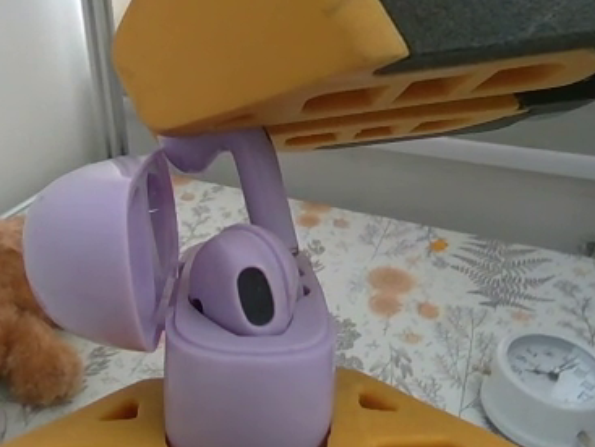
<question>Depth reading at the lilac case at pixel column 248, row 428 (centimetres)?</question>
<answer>7.0 centimeters.</answer>
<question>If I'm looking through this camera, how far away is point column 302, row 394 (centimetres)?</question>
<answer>7.0 centimeters.</answer>
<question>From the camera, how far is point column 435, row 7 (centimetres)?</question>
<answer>6.8 centimeters.</answer>
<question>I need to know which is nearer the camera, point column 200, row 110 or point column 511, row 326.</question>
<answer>Point column 200, row 110.</answer>
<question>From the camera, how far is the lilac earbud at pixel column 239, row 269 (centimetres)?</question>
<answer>7.1 centimeters.</answer>
